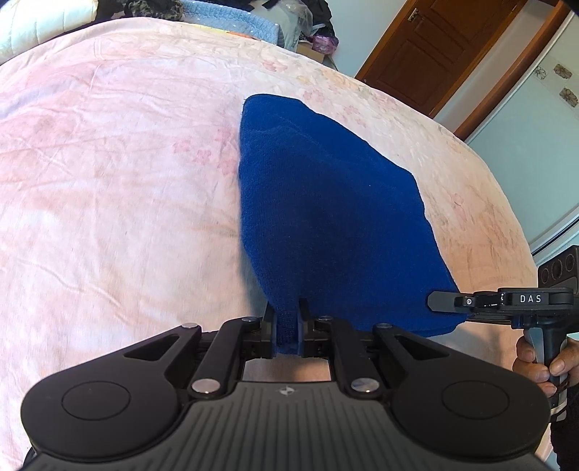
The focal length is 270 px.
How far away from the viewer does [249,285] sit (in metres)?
0.19

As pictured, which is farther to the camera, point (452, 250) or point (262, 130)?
point (452, 250)

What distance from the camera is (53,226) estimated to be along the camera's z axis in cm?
14.3

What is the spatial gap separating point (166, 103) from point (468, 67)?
2.58 m

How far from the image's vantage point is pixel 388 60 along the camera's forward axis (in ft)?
5.71

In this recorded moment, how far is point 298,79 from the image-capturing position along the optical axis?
40.5 centimetres

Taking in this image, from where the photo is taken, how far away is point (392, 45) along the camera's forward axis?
1623 mm

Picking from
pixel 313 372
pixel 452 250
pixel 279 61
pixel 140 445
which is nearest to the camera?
pixel 140 445

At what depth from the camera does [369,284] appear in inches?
7.62

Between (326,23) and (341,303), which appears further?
(326,23)

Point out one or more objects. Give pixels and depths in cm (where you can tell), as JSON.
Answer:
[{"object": "brown door", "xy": [427, 54], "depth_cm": 161.5}, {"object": "pink floral bedspread", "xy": [108, 181], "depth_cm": 18.1}, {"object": "folded dark blue knit garment", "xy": [326, 218]}]

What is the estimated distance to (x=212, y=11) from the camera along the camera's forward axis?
0.55 metres

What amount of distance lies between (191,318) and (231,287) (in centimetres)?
3.6

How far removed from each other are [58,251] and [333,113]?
15.73 inches

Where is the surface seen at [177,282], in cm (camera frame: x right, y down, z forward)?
(-7.2, 2.9, 16.9)

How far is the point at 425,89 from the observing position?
6.189 feet

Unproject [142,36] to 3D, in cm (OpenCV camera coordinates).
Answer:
(-24.2, -34.2, 31.1)

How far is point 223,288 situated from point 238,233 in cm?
4.6
